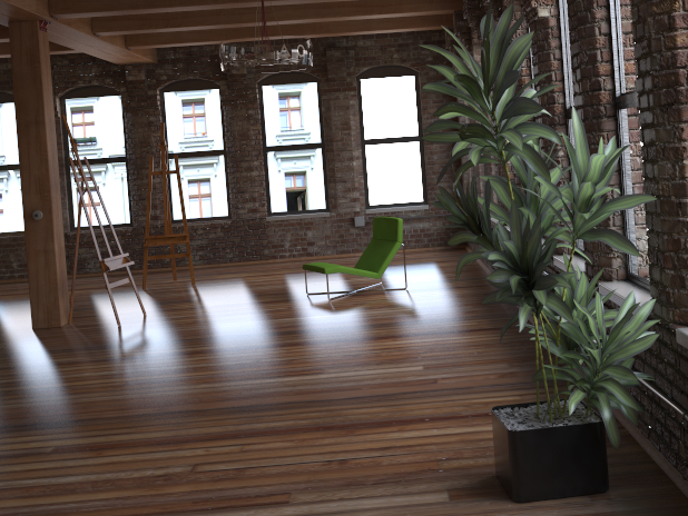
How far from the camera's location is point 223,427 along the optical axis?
19.2 feet

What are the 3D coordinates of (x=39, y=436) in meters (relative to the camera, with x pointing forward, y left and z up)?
(6.05, 1.76, -1.03)

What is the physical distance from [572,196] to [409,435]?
195 centimetres

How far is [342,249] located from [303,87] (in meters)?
2.53

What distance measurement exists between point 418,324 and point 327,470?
3883 mm

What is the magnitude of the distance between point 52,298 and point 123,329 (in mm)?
966

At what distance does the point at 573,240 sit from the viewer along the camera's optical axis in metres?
4.07

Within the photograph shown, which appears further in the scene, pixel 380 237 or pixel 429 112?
pixel 429 112

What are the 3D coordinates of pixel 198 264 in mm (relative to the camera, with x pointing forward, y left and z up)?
(15049, 2154, -76)

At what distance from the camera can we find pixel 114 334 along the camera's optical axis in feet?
31.3

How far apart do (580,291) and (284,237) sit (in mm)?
10704

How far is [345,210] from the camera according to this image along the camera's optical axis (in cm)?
1490

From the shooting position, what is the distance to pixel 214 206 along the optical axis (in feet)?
49.6

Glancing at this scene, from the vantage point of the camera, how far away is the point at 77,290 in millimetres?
13379

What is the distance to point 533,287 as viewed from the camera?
4098mm

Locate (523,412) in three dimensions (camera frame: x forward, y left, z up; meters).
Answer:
(4.52, -0.82, -0.70)

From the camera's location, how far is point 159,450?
18.1 feet

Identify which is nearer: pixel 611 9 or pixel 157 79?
pixel 611 9

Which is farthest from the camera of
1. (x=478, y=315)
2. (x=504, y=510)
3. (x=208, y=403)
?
(x=478, y=315)

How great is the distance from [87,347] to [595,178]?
6140 mm

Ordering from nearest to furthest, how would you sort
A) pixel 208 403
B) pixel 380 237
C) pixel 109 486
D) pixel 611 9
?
1. pixel 109 486
2. pixel 611 9
3. pixel 208 403
4. pixel 380 237

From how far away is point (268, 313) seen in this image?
1004 cm
